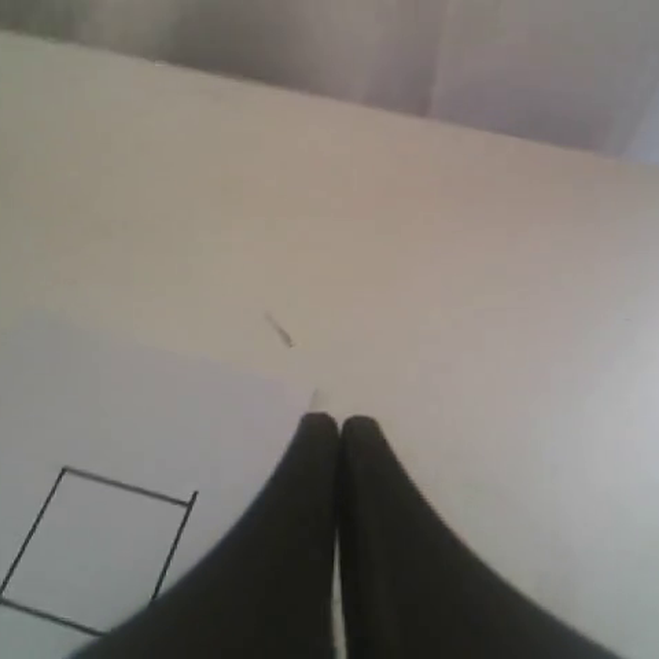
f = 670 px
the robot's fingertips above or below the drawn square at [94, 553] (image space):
Above.
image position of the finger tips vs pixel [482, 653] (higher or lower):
Higher.
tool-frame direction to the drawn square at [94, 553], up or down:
Down.
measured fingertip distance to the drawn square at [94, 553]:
34.3 cm.
